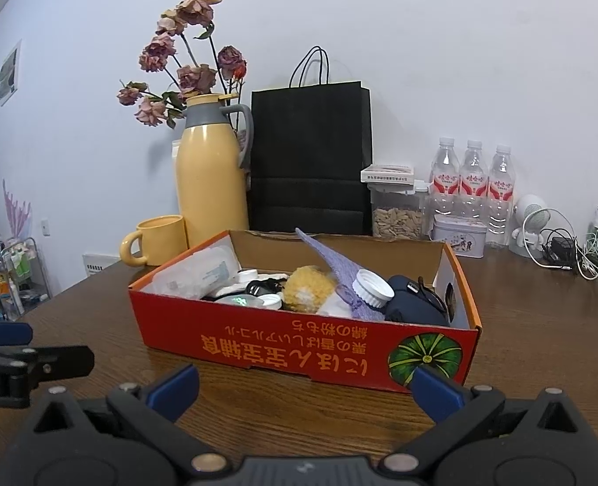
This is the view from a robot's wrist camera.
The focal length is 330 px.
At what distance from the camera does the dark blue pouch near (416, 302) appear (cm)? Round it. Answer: About 29 centimetres from the camera.
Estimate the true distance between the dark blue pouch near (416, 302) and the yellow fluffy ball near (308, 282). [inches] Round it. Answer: About 5 inches, straight-line.
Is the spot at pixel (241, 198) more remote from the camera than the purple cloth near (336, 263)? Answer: Yes.
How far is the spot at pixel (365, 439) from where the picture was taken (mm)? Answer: Close to 202 millimetres.
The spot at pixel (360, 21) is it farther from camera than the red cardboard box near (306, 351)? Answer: Yes.
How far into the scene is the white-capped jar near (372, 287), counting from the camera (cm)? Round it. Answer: It's roughly 29 centimetres from the lens.
